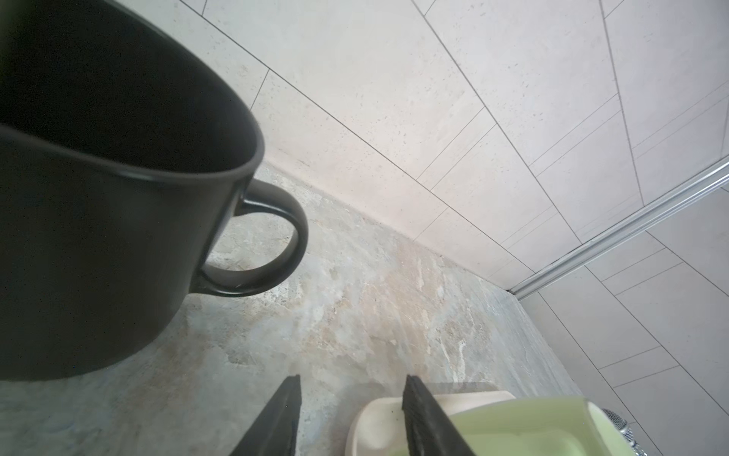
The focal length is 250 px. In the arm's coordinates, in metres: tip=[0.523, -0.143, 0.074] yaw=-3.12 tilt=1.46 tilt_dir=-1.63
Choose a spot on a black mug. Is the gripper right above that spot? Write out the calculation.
Black mug: pixel (92, 108)
Going straight down, the gripper lands at: (276, 439)
Gap right in the picture ~ -0.130 m
Gap up in the picture ~ 0.061 m
Picture right, in the arm's axes = (cos(yaw), sin(yaw)) = (cos(-3.12), sin(-3.12)) = (-1.000, -0.022)
Picture up, in the arm's axes = (-sin(yaw), cos(yaw)) = (0.022, -1.000)
Move = gap right * picture right + gap up * picture up = -0.130 * (-1.000, -0.022) + 0.061 * (0.022, -1.000) = (0.131, -0.058) m
Goal = tip + move = (0.523, -0.143) + (0.131, -0.058) = (0.654, -0.201) m
Distance to move = sqrt(0.131**2 + (-0.058)**2) = 0.143 m
Lined up (within 0.02 m)? 0.143 >= 0.02, so no
